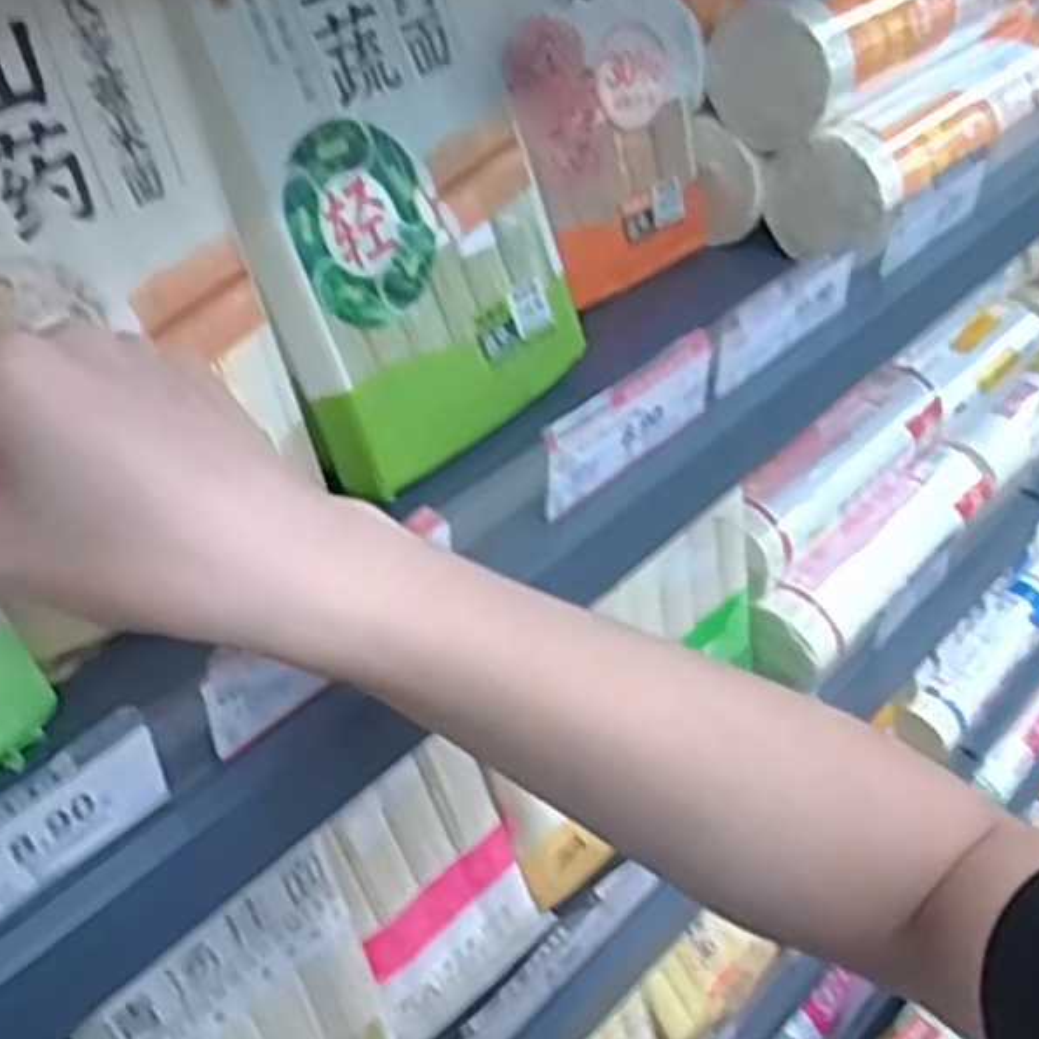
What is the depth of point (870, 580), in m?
0.847
